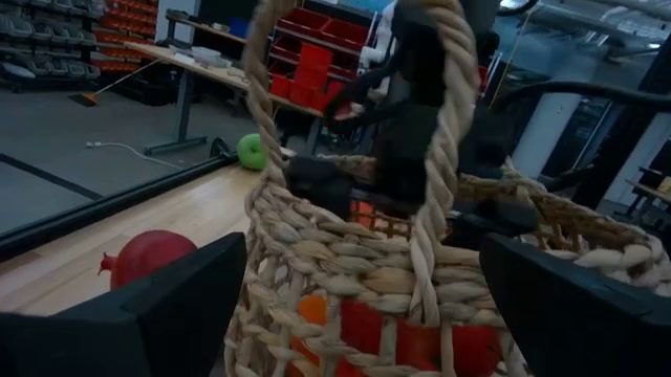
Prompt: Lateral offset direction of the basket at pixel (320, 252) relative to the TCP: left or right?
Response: left

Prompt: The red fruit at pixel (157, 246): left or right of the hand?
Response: left

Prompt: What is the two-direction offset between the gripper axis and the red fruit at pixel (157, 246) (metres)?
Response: left 0.181 metres / down 0.102 metres

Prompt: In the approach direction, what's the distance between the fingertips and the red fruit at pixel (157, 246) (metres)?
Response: about 0.185 metres

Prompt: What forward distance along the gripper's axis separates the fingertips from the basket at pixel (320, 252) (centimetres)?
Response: about 3.9 centimetres

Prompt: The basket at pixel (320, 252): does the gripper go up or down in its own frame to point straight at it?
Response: down

